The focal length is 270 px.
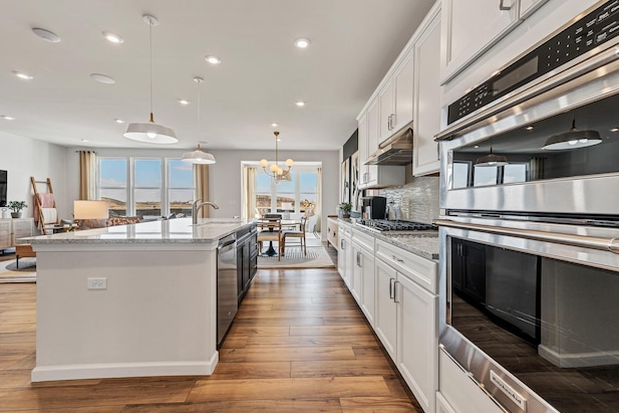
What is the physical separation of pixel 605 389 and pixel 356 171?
4.93 m

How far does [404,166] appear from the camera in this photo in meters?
3.12

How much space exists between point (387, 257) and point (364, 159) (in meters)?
1.86

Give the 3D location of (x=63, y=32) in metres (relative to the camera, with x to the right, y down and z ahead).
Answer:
(-2.24, -1.58, 2.43)

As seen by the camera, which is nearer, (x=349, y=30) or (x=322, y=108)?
(x=349, y=30)

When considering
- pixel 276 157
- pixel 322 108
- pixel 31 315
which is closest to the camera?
pixel 31 315

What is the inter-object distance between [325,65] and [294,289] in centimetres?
277

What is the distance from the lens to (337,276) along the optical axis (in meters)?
4.19

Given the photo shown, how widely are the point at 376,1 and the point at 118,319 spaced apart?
2938 mm

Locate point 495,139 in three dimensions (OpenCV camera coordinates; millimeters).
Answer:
(635, -230, 916)

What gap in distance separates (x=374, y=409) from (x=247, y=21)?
2.97 m

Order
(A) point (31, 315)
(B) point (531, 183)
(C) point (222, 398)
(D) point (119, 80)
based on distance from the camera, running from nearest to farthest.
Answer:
(B) point (531, 183), (C) point (222, 398), (A) point (31, 315), (D) point (119, 80)

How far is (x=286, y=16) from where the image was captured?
2.21m

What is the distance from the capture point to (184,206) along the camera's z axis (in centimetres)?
784

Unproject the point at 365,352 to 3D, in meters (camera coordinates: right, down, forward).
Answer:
(0.44, 1.15, 2.11)

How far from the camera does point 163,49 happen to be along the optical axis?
268cm

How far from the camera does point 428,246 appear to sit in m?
1.46

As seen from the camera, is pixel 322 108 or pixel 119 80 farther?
pixel 322 108

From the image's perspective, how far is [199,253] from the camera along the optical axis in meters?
1.83

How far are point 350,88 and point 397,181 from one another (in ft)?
4.78

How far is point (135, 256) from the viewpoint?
1789 millimetres

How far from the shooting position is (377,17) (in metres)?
2.23

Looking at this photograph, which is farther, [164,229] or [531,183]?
[164,229]
